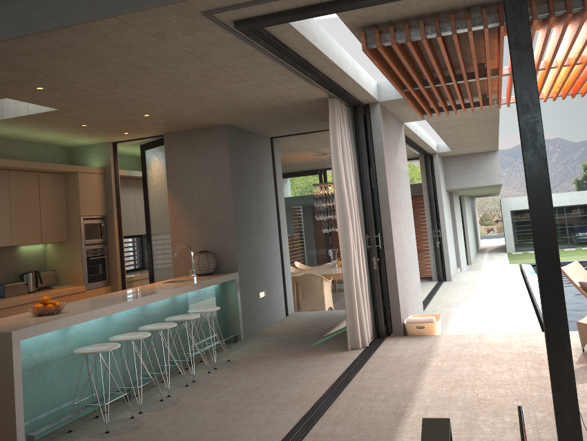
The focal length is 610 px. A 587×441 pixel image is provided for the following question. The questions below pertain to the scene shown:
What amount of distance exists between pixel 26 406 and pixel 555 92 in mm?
6565

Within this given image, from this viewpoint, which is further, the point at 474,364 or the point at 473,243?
the point at 473,243

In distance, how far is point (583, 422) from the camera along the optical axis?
428 cm

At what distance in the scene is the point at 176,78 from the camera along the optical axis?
223 inches

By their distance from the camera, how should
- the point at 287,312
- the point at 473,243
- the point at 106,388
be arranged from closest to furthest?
the point at 106,388
the point at 287,312
the point at 473,243

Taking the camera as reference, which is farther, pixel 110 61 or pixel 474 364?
pixel 474 364

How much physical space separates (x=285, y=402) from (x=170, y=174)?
14.5 ft

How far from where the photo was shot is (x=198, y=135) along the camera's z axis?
859 cm

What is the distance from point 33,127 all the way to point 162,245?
2666 mm

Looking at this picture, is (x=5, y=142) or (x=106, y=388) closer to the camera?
(x=106, y=388)

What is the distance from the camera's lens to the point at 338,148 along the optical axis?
7173 mm

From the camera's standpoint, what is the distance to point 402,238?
8.49 m

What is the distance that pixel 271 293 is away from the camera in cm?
958

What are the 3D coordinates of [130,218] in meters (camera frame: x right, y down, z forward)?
(-2.68, -0.04, 10.08)

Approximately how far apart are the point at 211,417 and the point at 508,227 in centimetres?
2872

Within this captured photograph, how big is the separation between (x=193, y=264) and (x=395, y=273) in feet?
8.36

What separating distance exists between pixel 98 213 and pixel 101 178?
0.54 meters

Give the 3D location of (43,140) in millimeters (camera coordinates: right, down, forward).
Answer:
(-3488, -1111, 8435)

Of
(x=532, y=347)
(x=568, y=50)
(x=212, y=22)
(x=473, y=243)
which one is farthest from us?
(x=473, y=243)

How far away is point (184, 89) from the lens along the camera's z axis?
613 cm

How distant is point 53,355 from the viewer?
517 cm

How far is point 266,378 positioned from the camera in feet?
20.3

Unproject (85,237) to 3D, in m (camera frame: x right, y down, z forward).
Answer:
(-2.92, 0.23, 8.59)
